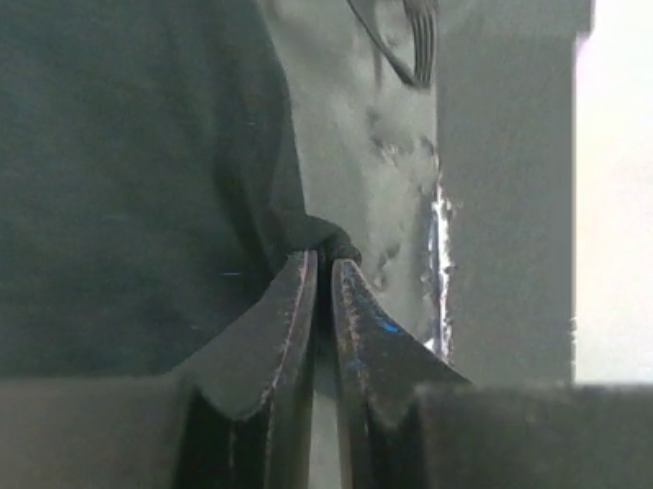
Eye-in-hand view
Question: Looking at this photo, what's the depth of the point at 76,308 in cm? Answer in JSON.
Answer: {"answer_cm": 15.2}

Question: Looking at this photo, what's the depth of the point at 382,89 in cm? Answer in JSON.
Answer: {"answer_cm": 18.2}

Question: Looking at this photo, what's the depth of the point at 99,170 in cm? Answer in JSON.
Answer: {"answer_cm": 14.8}

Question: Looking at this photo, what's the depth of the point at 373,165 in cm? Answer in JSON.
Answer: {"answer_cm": 18.6}

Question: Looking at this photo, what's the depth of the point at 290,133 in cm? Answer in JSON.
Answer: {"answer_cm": 16.5}

